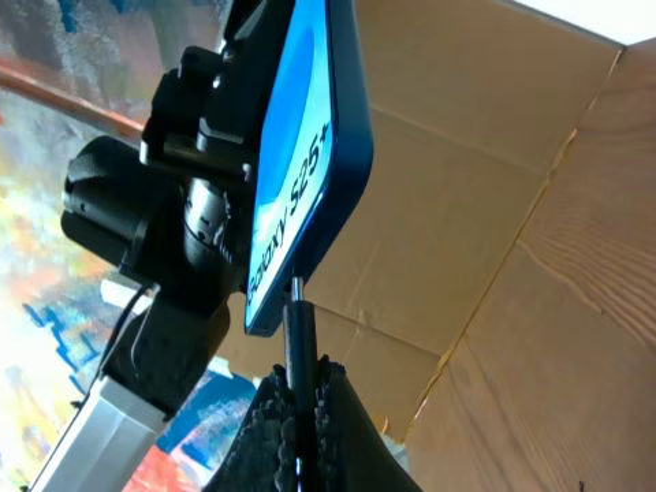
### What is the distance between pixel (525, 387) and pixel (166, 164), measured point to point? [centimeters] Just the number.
57.9

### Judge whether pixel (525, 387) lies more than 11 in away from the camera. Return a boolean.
True

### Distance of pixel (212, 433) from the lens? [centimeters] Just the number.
99.5

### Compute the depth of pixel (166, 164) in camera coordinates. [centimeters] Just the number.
19.5

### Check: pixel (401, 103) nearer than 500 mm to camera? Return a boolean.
False

